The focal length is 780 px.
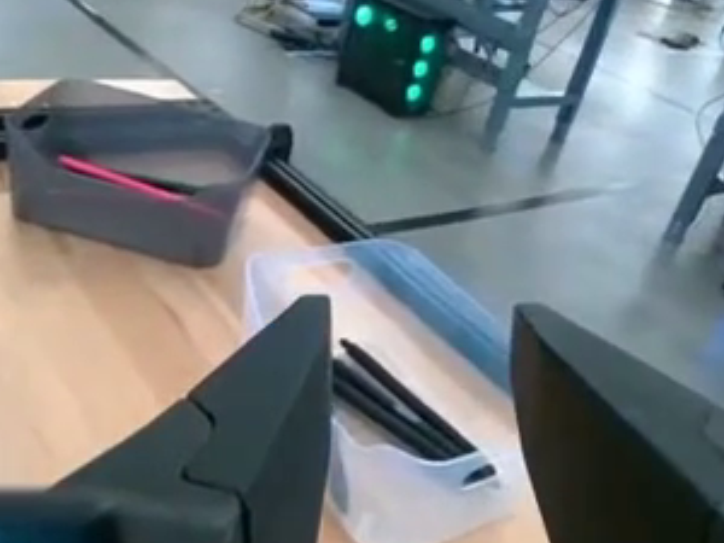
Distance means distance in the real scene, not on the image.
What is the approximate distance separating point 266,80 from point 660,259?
6.479 feet

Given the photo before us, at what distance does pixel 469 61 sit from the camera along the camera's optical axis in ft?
12.914

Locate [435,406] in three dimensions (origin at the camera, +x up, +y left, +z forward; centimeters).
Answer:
(-9.3, -5.1, 55.6)

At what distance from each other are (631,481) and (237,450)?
0.036 m

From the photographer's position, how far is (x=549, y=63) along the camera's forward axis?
14.145ft

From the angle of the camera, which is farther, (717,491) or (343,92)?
(343,92)

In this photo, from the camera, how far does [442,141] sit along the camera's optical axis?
363.7 centimetres

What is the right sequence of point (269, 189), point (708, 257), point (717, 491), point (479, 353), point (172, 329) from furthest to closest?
point (708, 257) > point (269, 189) > point (479, 353) > point (172, 329) > point (717, 491)

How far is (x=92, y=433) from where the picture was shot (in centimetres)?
45.6

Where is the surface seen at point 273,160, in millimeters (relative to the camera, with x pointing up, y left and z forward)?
(117, 93, 814)

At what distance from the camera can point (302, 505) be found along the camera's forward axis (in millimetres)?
86

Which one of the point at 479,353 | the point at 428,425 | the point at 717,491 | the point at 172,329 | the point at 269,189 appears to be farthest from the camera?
the point at 269,189

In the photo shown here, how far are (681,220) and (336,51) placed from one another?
204.2 centimetres

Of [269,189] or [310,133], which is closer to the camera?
[269,189]

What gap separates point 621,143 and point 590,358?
4.347 metres

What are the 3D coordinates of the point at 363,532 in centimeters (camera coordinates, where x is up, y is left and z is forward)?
(-14.0, 0.0, 43.3)

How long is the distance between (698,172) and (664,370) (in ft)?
3.997

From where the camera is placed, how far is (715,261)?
3.208m

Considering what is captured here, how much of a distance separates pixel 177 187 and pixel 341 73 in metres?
3.458

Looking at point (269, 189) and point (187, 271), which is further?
point (269, 189)

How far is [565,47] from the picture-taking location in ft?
14.268

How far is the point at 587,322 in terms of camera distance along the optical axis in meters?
2.531

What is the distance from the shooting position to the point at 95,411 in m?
0.471
